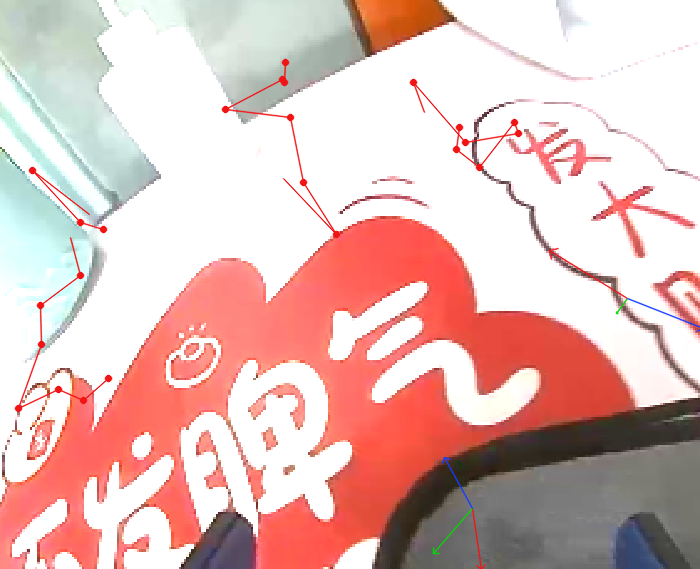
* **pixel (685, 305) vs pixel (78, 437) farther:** Pixel (78, 437)
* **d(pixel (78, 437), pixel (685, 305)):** 0.298 metres
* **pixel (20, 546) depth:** 0.227 metres
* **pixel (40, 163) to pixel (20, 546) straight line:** 0.292 metres
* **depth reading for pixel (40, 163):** 0.379 metres
